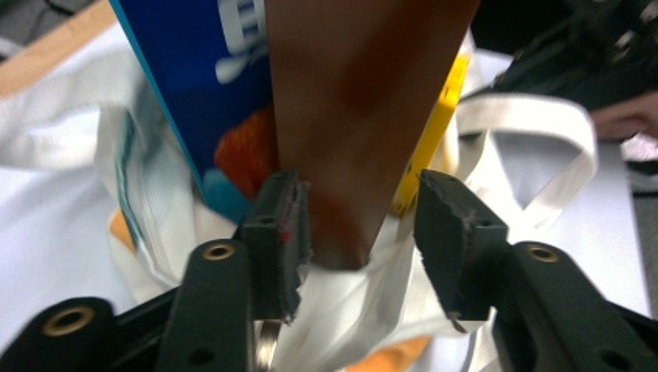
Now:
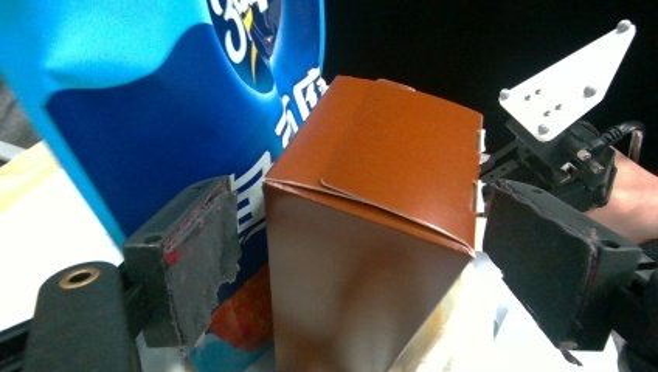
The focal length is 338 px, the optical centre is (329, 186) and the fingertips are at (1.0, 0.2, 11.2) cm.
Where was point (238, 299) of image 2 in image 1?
[245, 134]
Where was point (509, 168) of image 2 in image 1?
[555, 49]
